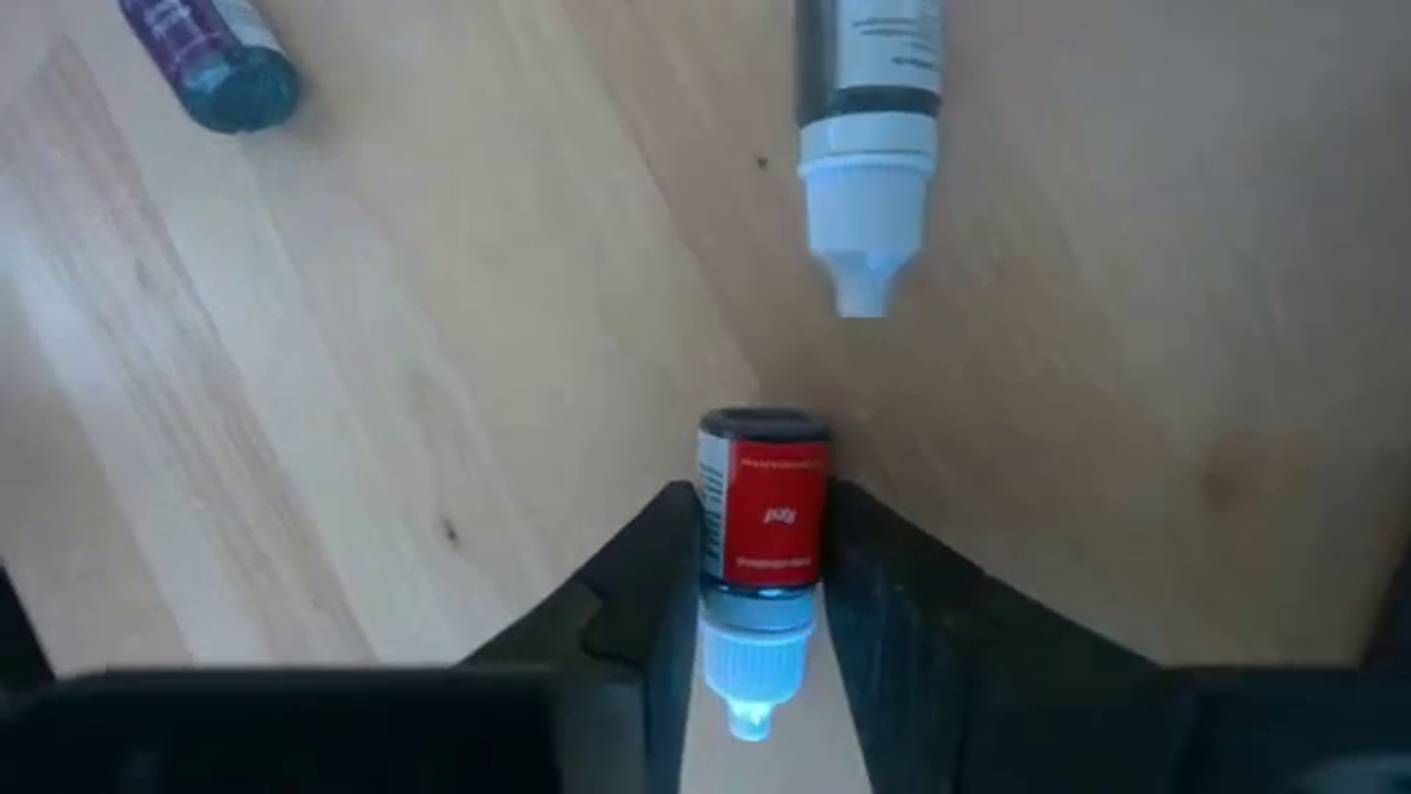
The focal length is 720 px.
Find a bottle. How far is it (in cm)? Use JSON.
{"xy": [869, 40], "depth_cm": 8.2}
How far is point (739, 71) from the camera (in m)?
0.103
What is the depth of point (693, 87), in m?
0.106
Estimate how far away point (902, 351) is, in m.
0.101
